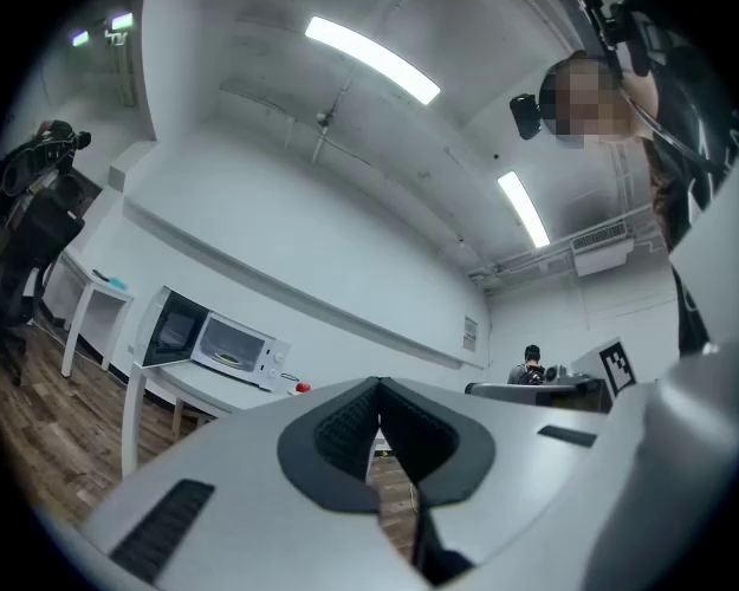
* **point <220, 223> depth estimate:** 1.3 m
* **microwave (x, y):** <227, 342>
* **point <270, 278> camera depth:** 1.5 m
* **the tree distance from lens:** No tree visible
